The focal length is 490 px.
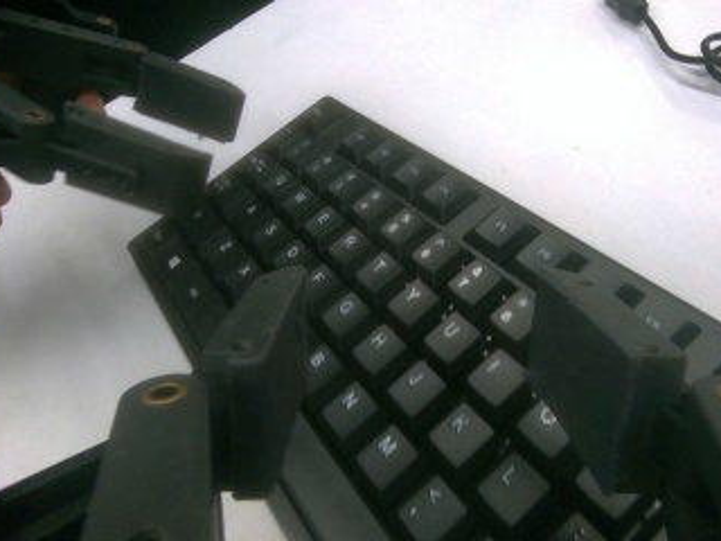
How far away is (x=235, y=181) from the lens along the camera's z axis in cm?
23.5

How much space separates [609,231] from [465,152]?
0.255 ft

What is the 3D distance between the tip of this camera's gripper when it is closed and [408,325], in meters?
0.047

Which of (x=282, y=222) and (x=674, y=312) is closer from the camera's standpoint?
(x=674, y=312)

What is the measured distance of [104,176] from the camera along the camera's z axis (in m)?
0.151

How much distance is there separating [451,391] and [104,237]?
21.9 cm

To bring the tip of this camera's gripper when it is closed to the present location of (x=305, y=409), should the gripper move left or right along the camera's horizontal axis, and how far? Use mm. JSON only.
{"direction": "left", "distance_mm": 30}

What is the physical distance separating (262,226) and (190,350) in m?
0.059

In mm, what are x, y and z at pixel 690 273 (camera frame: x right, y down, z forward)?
(112, 1, 162)

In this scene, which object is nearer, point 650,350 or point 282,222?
point 650,350

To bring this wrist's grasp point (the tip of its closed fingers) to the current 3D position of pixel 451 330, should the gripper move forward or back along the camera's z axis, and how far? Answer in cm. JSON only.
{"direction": "forward", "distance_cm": 4.0}

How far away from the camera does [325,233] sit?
7.67 inches

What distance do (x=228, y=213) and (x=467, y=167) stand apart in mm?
111

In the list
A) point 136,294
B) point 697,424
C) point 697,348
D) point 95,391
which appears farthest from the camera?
point 136,294

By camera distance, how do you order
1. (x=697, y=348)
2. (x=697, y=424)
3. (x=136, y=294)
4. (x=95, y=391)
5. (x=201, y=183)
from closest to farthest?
(x=697, y=424)
(x=697, y=348)
(x=201, y=183)
(x=95, y=391)
(x=136, y=294)

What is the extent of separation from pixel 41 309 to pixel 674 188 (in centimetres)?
29.5

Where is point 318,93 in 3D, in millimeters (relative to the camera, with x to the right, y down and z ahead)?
(-25, -108, 300)

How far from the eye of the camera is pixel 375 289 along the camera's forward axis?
0.558 feet

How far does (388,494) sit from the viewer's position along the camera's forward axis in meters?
0.130

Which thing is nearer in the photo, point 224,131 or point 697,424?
point 697,424

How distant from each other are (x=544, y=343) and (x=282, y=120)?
0.781 ft

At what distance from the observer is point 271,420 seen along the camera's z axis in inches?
2.85

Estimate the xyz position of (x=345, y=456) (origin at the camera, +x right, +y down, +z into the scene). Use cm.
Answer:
(-0.4, 5.4, 14.2)

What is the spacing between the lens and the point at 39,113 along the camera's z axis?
140 mm

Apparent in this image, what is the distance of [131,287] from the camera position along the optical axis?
0.794 ft

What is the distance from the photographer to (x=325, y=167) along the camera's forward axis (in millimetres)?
218

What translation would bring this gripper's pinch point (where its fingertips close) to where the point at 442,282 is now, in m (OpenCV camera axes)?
(0.016, -0.002, 0.055)
